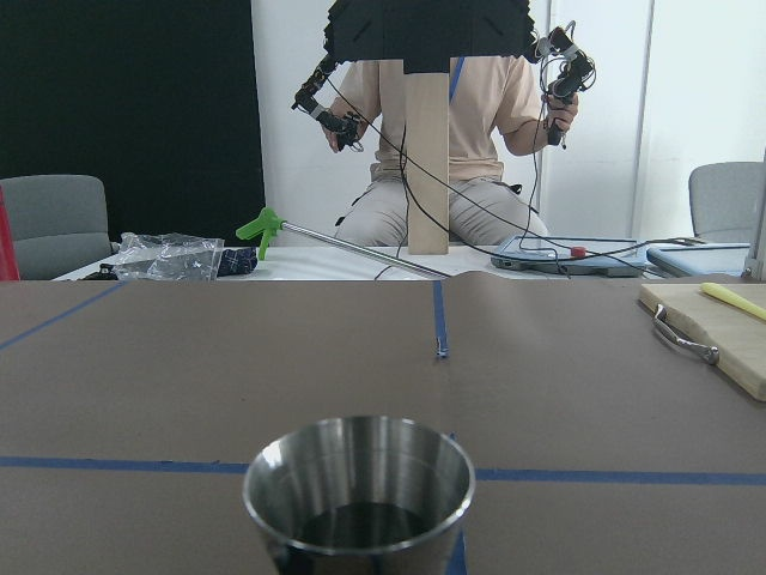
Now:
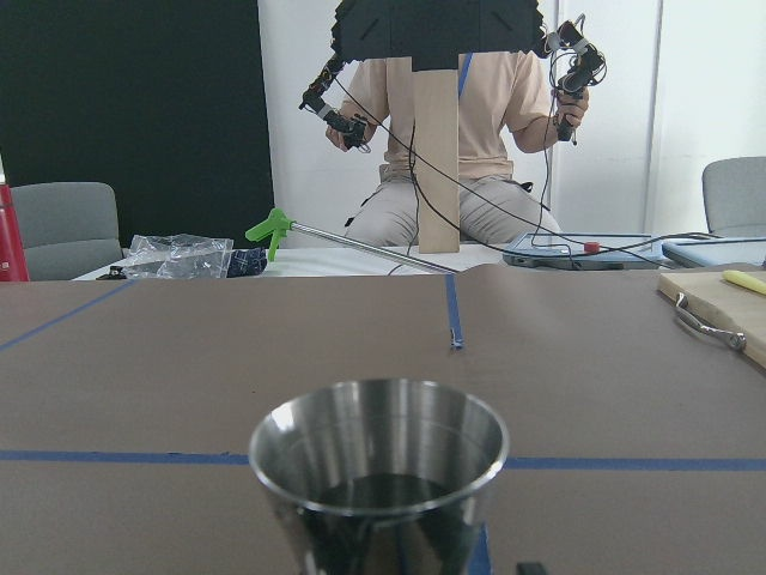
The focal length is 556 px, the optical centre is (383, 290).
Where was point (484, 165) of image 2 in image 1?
[474, 167]
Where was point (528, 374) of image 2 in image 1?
[510, 385]
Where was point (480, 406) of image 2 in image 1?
[453, 446]
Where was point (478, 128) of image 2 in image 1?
[469, 130]
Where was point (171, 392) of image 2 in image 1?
[163, 399]
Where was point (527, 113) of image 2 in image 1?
[517, 116]
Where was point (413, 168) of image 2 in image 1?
[403, 168]
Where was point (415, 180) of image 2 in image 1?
[406, 180]
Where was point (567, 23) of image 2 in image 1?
[558, 29]
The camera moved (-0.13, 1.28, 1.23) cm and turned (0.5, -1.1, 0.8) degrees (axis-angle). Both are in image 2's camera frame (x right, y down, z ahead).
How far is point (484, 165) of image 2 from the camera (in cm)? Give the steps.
In image 1: (474, 167)
Lens distortion: small
With the camera's turn undone = (474, 167) rotated by (-0.5, 1.1, -0.8) degrees = (483, 170)
Parallax in y = 170 - 165 = 5 px, too small to triangulate
Estimated depth ≈ 169.8 cm
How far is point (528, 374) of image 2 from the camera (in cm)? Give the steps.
In image 1: (510, 385)
Lens distortion: small
With the camera's turn undone = (510, 385) rotated by (-0.5, 1.1, -0.8) degrees = (523, 389)
Parallax in y = 389 - 374 = 15 px
Pixels from centre = 389 - 290 = 99 px
Depth = (focal length · move down - pixels from centre · move ahead) / parallax = (556 · 1.28 - 99 · 1.23) / 15 = (711.68 - 121.77) / 15 = 589.91 / 15 = 39.3 cm
